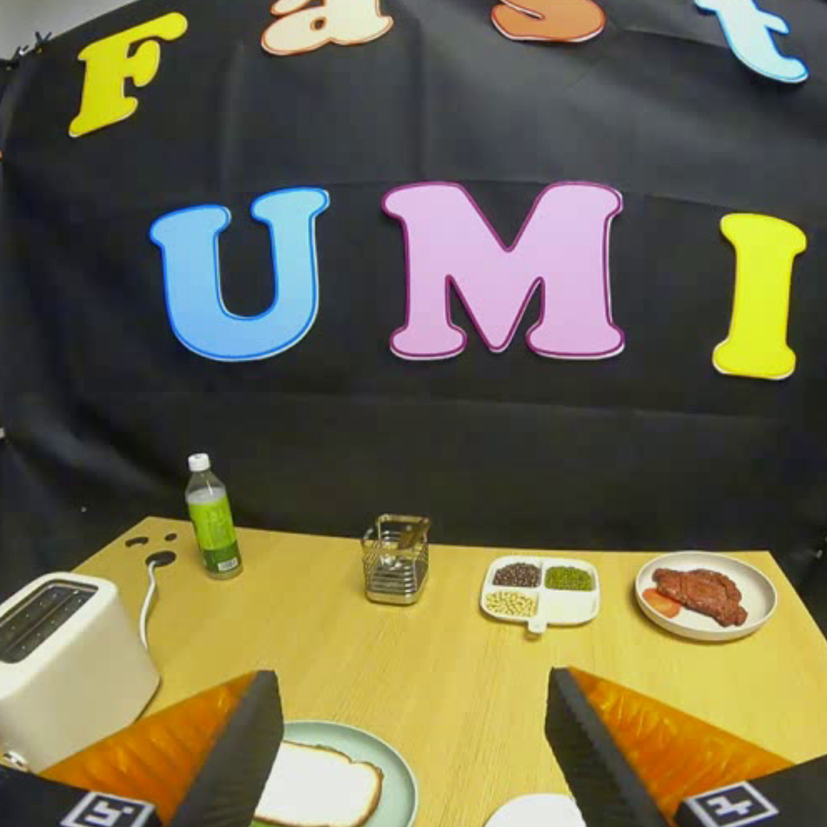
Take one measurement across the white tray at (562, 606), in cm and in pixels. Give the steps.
Real size ~ 15.8 cm
Edges: (480, 592), (600, 598)
Size in pixels = sqrt((600 - 480)**2 + (598 - 592)**2) = 120 px
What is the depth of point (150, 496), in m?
1.009
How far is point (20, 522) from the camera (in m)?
0.974
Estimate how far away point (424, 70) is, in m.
0.609
